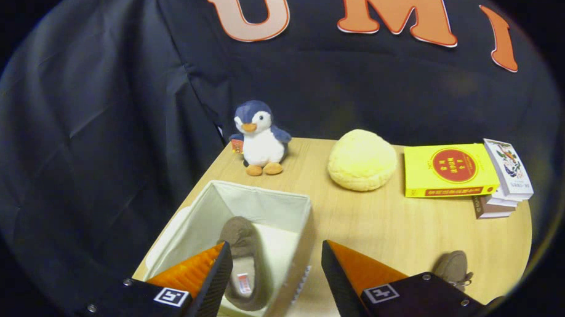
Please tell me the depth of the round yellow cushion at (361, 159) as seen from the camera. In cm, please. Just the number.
43.4
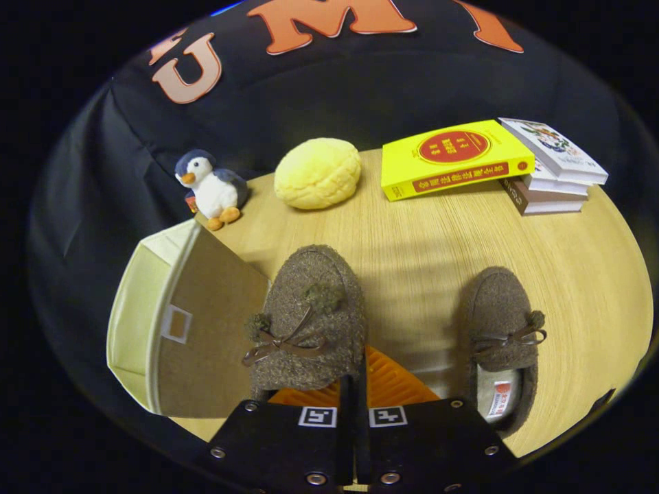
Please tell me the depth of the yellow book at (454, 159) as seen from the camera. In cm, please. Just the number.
30.2
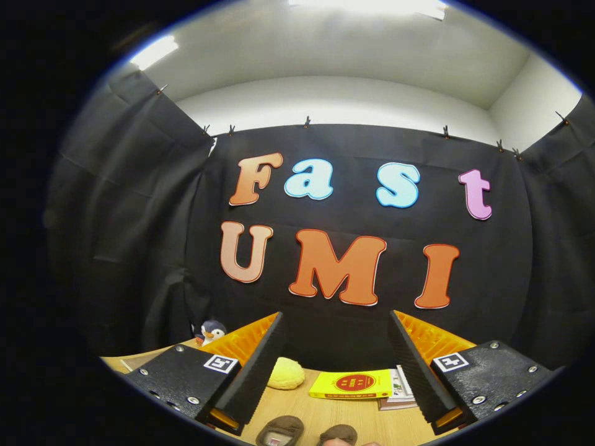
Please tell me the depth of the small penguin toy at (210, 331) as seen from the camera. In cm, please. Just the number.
63.6
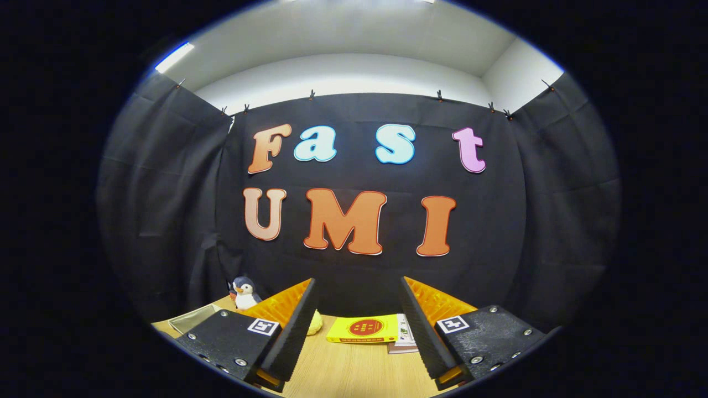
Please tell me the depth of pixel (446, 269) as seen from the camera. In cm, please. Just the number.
74.6
